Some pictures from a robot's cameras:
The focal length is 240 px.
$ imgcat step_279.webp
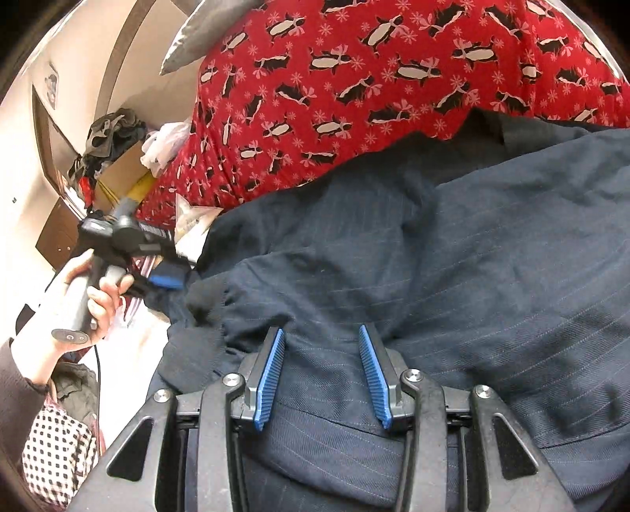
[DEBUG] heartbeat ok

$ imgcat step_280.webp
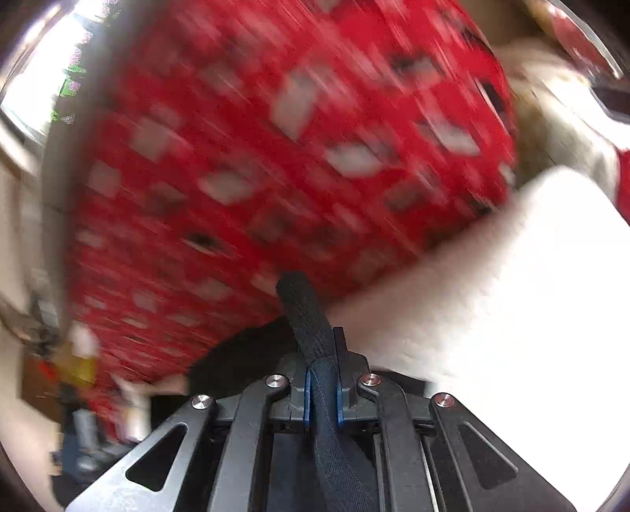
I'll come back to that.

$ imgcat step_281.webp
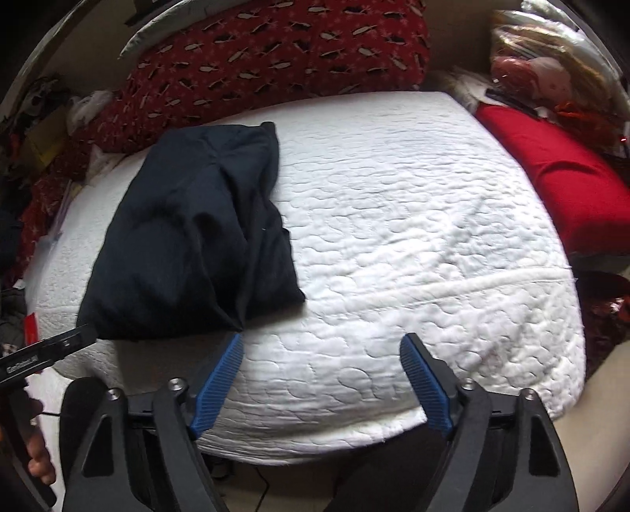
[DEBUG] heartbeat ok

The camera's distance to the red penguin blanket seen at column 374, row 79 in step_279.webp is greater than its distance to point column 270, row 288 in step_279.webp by 6.2 centimeters.
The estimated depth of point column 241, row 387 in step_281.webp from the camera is 17.1 centimeters.
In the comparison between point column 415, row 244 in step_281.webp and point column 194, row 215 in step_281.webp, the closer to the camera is point column 194, row 215 in step_281.webp.
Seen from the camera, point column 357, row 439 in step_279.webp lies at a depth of 7.6 centimeters.
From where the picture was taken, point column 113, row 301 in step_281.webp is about 14.3 centimeters away.
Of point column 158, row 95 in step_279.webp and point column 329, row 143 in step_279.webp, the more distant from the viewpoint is point column 158, row 95 in step_279.webp.
